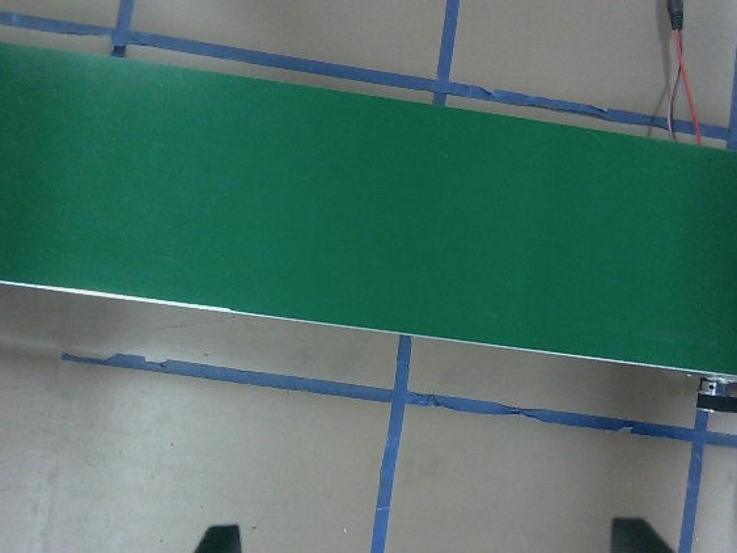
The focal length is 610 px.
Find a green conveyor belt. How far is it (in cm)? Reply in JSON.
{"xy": [114, 176], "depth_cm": 38.5}
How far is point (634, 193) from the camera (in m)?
0.401
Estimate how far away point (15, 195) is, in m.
0.381
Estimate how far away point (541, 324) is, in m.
0.396
